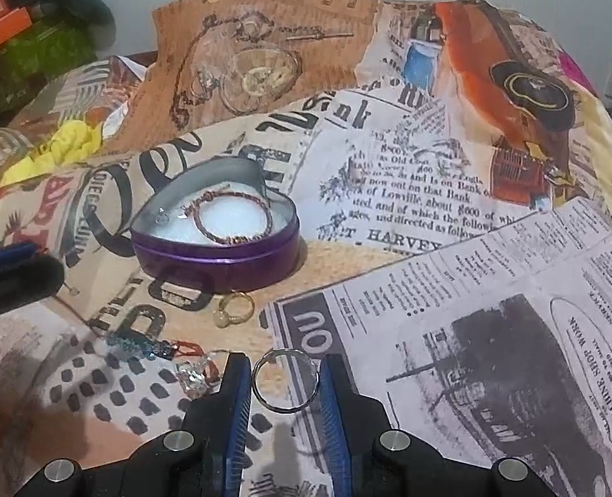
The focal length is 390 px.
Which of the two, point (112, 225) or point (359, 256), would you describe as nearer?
point (359, 256)

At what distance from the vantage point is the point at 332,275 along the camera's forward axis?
0.744ft

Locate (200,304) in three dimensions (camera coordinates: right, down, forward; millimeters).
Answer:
(-60, 31, 215)

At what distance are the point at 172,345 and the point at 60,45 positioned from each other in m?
1.667

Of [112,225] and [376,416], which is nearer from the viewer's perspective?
[376,416]

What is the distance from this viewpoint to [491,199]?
0.849 ft

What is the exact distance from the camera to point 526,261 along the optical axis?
218mm

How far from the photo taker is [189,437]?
74mm

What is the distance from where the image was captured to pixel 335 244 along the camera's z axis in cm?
24.4

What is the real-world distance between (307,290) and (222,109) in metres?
0.396

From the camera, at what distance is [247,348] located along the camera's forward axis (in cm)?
19.5

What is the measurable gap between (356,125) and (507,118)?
27.4 centimetres

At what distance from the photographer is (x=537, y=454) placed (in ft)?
0.434

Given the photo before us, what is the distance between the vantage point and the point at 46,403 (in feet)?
0.512

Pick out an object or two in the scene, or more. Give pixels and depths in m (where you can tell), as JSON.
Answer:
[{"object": "silver ring", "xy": [282, 379]}, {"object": "red-gold bracelet", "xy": [231, 216]}, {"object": "newspaper-print quilt", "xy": [417, 182], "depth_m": 0.270}, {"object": "gold ring", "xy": [232, 309]}]

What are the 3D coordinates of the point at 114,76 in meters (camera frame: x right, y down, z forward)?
(-0.499, -0.469, 0.879)

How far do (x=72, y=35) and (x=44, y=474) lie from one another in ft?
5.949

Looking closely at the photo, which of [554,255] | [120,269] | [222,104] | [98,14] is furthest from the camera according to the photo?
[98,14]
